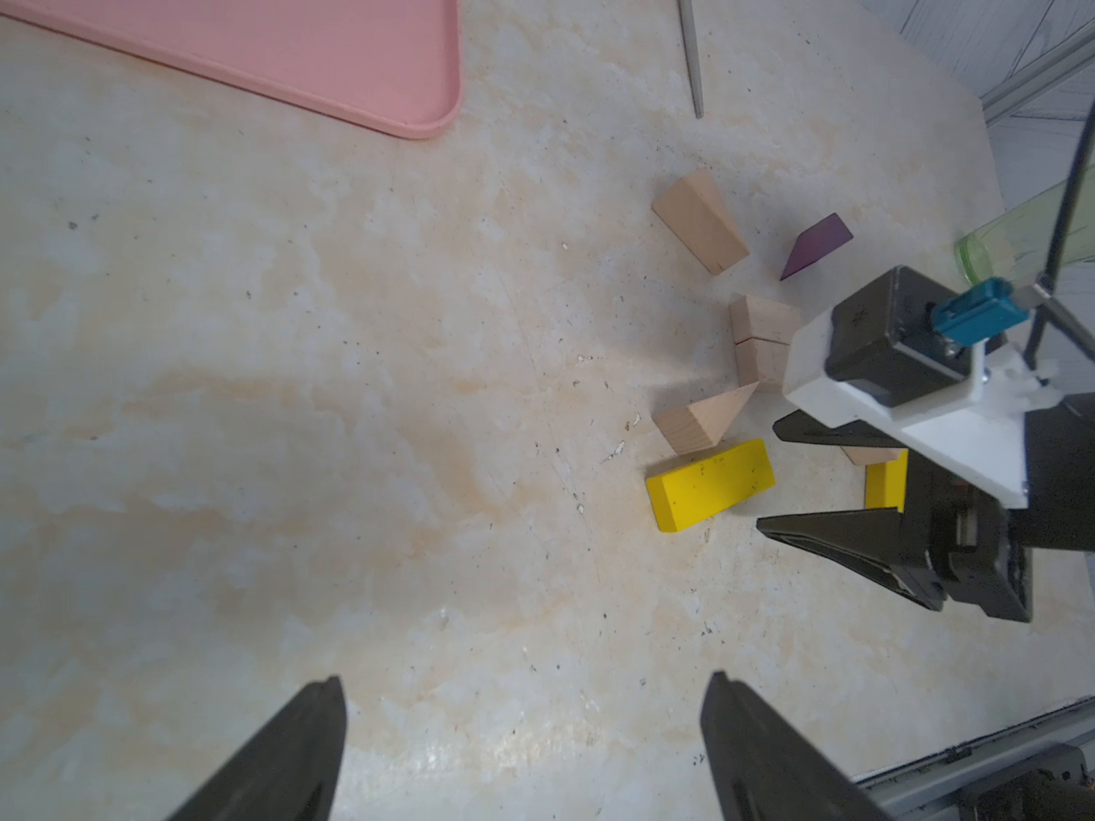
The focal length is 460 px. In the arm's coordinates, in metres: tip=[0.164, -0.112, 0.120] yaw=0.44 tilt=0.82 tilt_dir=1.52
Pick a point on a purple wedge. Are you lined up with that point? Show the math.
Purple wedge: at (817, 246)
Where the gripper would land if it went straight down: (386, 611)
Error right in the picture: about 0.293 m
Error up in the picture: about 0.221 m
Picture right, in the arm's axes = (cos(yaw), sin(yaw)) = (cos(0.44), sin(0.44)) = (0.905, 0.426)
Picture up, in the arm's axes = (-sin(yaw), cos(yaw)) = (-0.426, 0.905)
Move = error right * picture right + error up * picture up = 0.293 * (0.905, 0.426) + 0.221 * (-0.426, 0.905) = (0.171, 0.325) m
New position = tip + move = (0.164, -0.112) + (0.171, 0.325) = (0.335, 0.213) m
Distance to move = sqrt(0.171^2 + 0.325^2) = 0.367 m
Lined up (within 0.02 m)? 0.367 >= 0.02, so no
